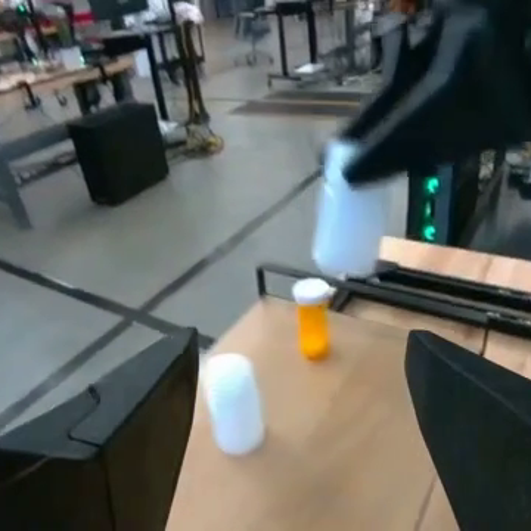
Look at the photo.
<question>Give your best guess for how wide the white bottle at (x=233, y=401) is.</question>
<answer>~3.3 centimeters</answer>
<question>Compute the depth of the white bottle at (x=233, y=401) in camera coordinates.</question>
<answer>~28.9 centimeters</answer>
